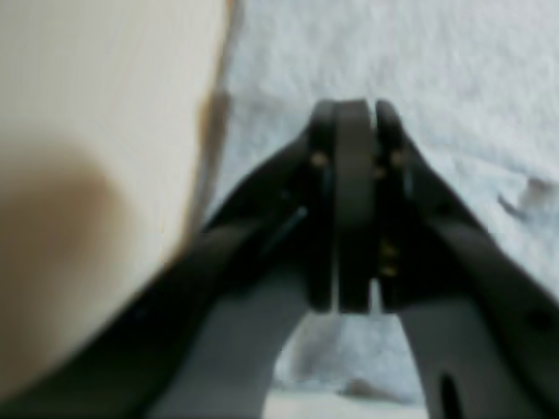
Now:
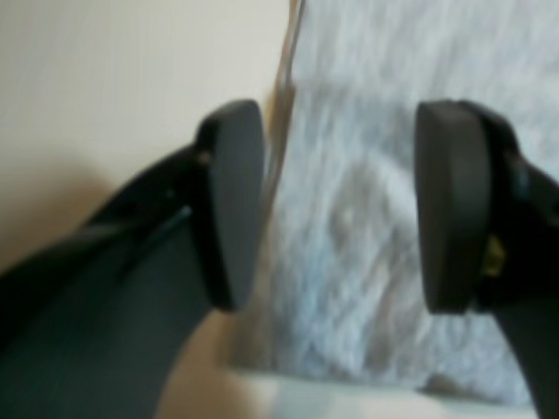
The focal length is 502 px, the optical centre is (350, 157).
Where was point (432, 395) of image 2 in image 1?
[350, 397]
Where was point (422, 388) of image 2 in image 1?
[341, 391]
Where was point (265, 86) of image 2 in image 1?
[199, 93]
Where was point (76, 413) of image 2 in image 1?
on the gripper
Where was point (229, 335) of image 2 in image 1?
hidden
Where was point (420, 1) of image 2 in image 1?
[353, 17]
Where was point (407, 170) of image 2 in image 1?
hidden
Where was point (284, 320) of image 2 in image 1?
hidden
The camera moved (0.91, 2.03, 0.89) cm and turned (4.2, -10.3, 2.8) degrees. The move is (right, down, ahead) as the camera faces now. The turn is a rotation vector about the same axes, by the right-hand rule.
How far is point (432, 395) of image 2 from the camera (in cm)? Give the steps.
In image 1: (350, 397)
Lens distortion: small
Corrected for the turn = (350, 397) rotated by (-4.2, 10.3, -2.8) degrees = (457, 447)
Shift in y = 447 - 395 = 52 px
Pixels from centre = 447 - 157 = 290 px
Depth = (focal length × move down - pixels from centre × move ahead) / shift = (502 × 2.03 - 290 × 0.89) / 52 = (1019.06 - 258.1) / 52 = 760.96 / 52 = 14.6 cm
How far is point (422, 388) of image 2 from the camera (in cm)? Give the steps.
In image 1: (341, 391)
Lens distortion: small
Corrected for the turn = (341, 391) rotated by (-4.2, 10.3, -2.8) degrees = (446, 440)
Shift in y = 440 - 388 = 52 px
Pixels from centre = 440 - 157 = 283 px
Depth = (focal length × move down - pixels from centre × move ahead) / shift = (502 × 2.03 - 283 × 0.89) / 52 = (1019.06 - 251.87) / 52 = 767.19 / 52 = 14.8 cm
